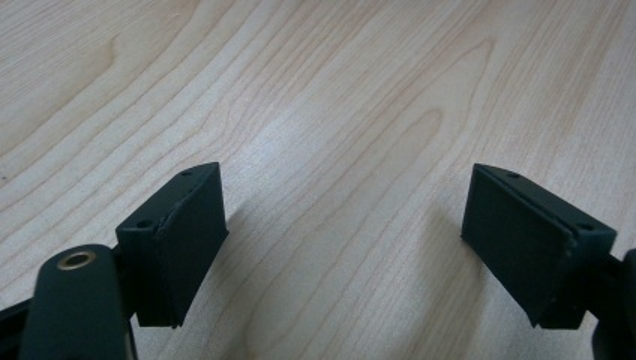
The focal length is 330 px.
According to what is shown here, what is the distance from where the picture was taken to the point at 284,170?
0.113 meters

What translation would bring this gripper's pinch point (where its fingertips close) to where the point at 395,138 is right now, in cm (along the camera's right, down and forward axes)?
(1.8, -2.2, 0.6)

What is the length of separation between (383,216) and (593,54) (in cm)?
12.1

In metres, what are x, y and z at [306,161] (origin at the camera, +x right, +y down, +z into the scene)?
(-0.003, -0.006, 0.115)

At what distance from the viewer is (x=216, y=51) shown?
0.138 meters

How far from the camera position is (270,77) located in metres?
0.132

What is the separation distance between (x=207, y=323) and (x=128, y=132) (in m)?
0.075

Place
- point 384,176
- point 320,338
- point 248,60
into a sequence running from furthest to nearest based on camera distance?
point 248,60
point 384,176
point 320,338

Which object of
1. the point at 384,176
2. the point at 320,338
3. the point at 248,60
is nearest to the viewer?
the point at 320,338

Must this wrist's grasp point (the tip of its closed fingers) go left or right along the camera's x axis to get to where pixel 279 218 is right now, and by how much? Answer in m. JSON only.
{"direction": "left", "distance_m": 0.023}

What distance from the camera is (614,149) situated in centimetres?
11.7

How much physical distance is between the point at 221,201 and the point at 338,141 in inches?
1.89

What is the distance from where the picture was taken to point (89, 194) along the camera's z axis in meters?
0.109

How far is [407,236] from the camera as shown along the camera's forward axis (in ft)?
0.338

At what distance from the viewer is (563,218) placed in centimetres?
6.0

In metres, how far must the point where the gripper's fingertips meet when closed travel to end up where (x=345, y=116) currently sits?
0.032

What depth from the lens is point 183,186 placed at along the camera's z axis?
0.077 metres

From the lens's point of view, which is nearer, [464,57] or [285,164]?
[285,164]

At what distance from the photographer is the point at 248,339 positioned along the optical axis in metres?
0.090

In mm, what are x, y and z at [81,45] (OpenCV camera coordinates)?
(-102, -58, 140)

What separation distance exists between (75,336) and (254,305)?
0.053m

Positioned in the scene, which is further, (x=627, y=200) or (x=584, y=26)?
(x=584, y=26)

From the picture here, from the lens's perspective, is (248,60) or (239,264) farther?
(248,60)

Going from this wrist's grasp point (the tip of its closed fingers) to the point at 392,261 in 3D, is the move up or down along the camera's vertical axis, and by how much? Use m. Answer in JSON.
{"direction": "down", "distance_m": 0.019}

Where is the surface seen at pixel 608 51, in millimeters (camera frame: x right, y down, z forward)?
(125, -55, 138)

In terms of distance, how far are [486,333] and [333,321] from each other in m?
0.043

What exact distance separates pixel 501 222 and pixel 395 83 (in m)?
0.075
